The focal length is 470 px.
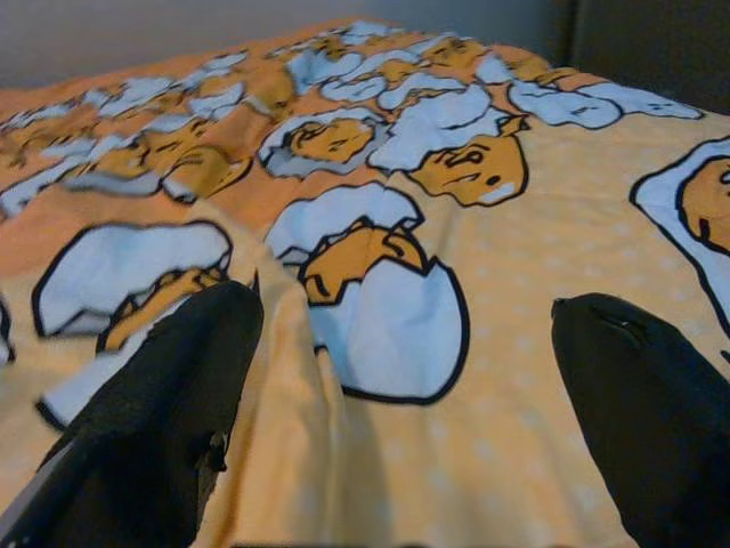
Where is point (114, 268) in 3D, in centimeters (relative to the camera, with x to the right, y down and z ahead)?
(-19.2, -0.3, 35.3)

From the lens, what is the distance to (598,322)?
8.7 centimetres

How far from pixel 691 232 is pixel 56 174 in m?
0.616

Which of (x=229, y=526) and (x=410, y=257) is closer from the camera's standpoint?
(x=229, y=526)

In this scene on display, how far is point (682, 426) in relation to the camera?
6.5 centimetres

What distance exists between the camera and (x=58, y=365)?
0.279 meters

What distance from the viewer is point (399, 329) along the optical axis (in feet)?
0.981

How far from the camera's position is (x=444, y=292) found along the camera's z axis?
322 millimetres

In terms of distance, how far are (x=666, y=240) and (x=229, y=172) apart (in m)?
0.423

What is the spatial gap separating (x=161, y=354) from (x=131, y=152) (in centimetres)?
63.9

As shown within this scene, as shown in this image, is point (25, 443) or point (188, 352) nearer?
point (188, 352)

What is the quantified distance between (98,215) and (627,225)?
1.371 ft

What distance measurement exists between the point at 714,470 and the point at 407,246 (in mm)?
303

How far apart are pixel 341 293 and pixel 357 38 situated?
81.9 cm

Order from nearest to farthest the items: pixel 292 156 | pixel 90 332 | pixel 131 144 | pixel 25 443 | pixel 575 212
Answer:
pixel 25 443 → pixel 90 332 → pixel 575 212 → pixel 292 156 → pixel 131 144

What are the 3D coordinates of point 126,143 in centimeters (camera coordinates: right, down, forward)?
(-33.4, -17.9, 64.3)

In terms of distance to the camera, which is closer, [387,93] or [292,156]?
[292,156]

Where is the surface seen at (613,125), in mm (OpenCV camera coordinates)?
(249, -150, 473)

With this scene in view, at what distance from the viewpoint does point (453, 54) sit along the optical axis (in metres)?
0.764

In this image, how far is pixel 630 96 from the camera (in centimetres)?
52.9

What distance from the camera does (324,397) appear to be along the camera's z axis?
0.227m

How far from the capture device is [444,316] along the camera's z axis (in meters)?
0.306

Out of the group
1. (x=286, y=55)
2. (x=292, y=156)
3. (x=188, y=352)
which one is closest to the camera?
(x=188, y=352)
